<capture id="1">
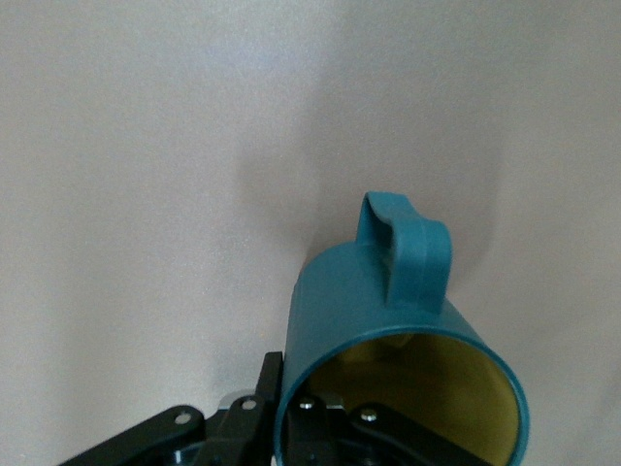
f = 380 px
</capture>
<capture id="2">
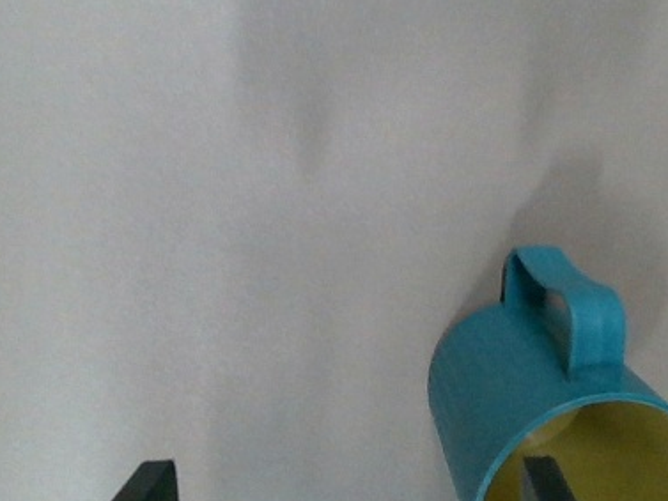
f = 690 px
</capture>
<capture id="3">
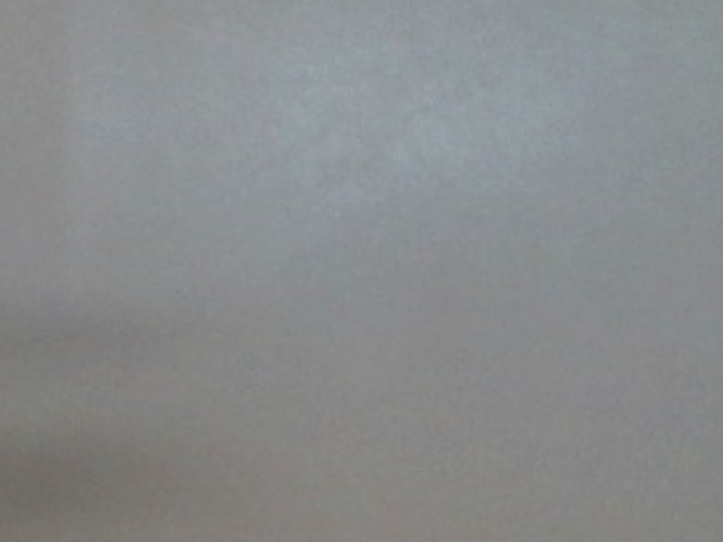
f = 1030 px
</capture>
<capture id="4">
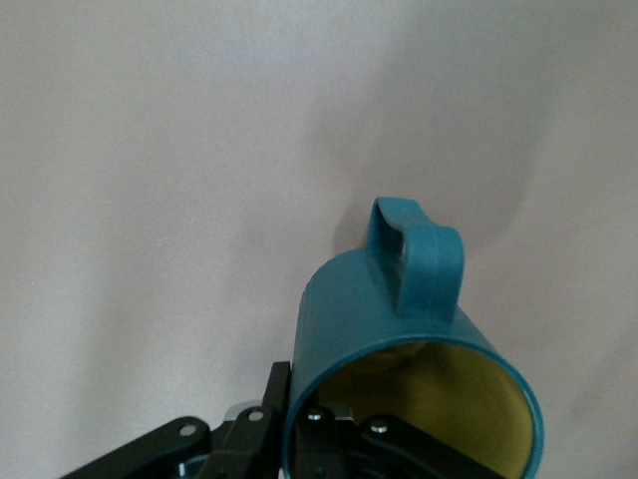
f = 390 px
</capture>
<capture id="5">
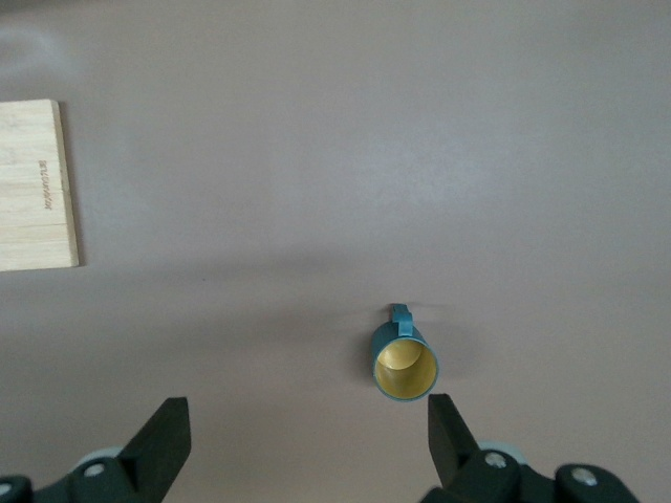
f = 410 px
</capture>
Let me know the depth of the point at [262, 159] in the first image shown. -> About 189 mm.
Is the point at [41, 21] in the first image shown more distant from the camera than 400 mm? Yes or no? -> No.
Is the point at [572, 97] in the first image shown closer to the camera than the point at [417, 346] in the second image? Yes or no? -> Yes.
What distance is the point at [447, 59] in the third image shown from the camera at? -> About 626 mm.
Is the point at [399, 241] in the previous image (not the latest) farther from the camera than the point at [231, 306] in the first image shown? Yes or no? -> No.
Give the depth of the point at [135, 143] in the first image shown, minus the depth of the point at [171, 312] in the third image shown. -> -428 mm.
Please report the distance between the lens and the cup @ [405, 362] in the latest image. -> About 589 mm.
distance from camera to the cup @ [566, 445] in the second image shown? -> About 276 mm.
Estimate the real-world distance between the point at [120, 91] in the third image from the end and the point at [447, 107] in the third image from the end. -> About 194 mm.
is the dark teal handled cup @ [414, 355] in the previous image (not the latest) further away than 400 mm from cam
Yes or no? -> No.
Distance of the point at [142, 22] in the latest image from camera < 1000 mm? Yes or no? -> Yes.
